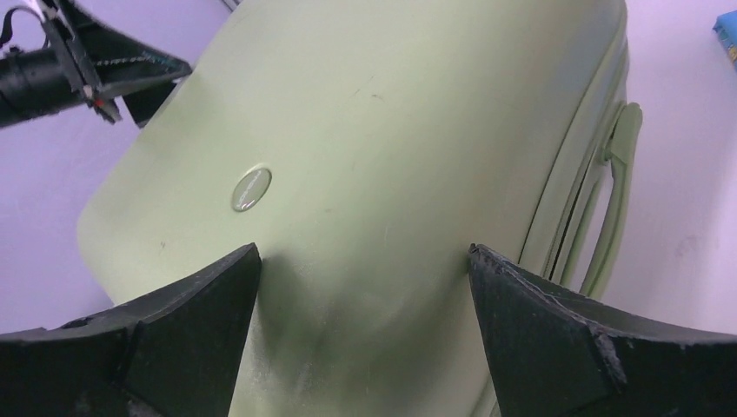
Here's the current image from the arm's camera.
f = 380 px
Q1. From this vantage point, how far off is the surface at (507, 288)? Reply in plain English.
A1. The surface at (507, 288) is at a depth of 10.9 centimetres.

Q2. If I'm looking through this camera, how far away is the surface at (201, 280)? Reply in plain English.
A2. In this image, the depth of the surface at (201, 280) is roughly 10.3 centimetres.

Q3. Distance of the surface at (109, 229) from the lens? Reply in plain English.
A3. The surface at (109, 229) lies at roughly 28.3 centimetres from the camera.

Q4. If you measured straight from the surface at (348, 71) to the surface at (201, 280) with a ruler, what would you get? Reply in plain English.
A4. A straight line from the surface at (348, 71) to the surface at (201, 280) would be 14.1 centimetres long.

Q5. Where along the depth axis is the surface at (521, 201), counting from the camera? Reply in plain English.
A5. Relative to the camera, the surface at (521, 201) sits at a depth of 16.4 centimetres.

